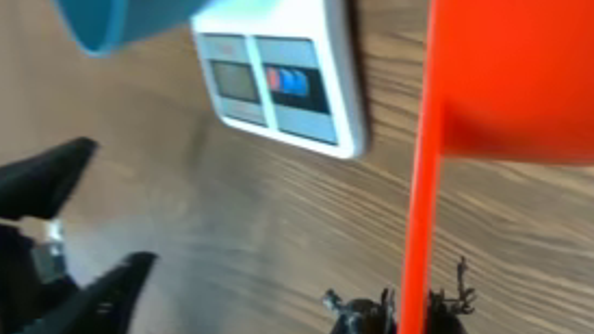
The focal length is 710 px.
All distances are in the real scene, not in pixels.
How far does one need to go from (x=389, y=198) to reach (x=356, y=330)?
0.270 m

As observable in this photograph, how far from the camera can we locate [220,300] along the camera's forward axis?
0.602 m

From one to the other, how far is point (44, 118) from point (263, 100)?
0.743 m

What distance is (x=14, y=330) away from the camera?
0.456 meters

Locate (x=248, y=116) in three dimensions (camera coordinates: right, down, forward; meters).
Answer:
(-0.027, -0.031, 0.429)

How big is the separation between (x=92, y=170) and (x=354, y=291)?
0.560 meters

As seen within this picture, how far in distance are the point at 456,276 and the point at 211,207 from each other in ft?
0.932

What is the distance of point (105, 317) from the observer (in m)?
0.442

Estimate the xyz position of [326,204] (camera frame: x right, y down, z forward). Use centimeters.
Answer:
(1.8, 2.1, 40.7)

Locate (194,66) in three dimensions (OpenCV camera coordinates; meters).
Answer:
(-0.073, -0.075, 0.529)

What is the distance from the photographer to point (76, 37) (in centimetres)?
37.2

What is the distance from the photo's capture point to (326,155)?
1.282 ft

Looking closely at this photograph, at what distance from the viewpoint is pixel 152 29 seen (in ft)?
1.078

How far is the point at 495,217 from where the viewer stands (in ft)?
0.928

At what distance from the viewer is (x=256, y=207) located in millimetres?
491

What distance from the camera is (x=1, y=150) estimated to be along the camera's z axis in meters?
1.119

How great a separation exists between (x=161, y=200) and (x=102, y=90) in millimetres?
164
